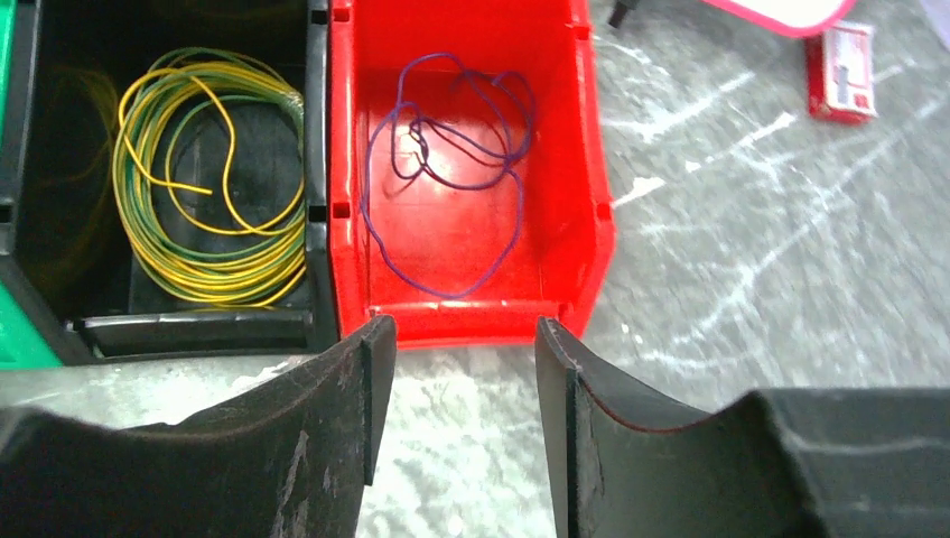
**Question:** Is the adjoining black bin at pixel (x=87, y=44) positioned less than 9.6 cm from the arm's fingertips?
**Answer:** no

